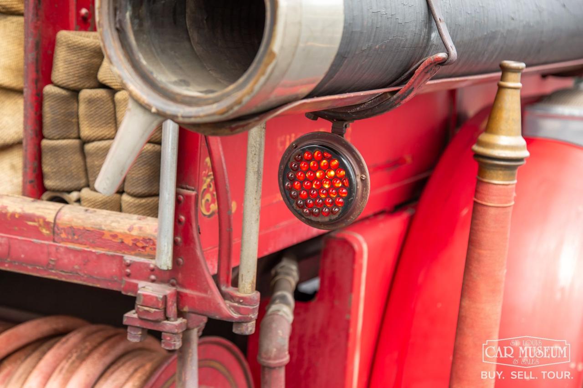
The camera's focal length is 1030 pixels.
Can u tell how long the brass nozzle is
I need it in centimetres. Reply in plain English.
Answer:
18cm end to end.
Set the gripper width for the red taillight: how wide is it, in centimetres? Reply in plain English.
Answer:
Looks like 13cm.
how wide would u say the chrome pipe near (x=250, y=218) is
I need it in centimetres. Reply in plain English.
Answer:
About 2cm, judging by the image.
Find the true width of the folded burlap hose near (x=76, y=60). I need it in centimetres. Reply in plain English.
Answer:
Roughly 7cm.
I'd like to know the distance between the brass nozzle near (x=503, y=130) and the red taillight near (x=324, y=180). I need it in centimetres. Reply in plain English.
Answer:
I'd say 30cm.
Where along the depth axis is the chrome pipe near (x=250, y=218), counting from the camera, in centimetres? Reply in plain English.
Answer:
It's about 144cm away.
